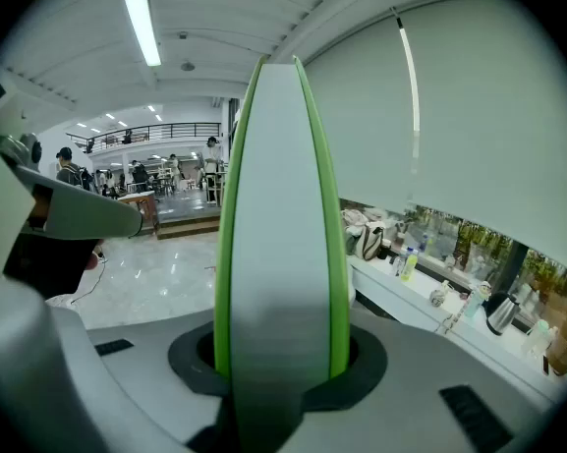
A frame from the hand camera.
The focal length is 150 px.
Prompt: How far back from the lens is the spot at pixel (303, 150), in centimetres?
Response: I'd say 6.5 centimetres.

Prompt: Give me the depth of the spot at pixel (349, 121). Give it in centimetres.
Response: Depth: 118.3 centimetres.

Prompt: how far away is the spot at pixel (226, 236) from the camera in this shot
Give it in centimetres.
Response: Roughly 5.6 centimetres.

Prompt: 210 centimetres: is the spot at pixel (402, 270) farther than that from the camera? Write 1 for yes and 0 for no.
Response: 0

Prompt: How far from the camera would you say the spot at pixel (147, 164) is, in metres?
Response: The camera is 3.660 metres from the spot at pixel (147, 164).

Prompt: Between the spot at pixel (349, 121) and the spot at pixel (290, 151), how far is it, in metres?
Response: 1.606 metres or so.

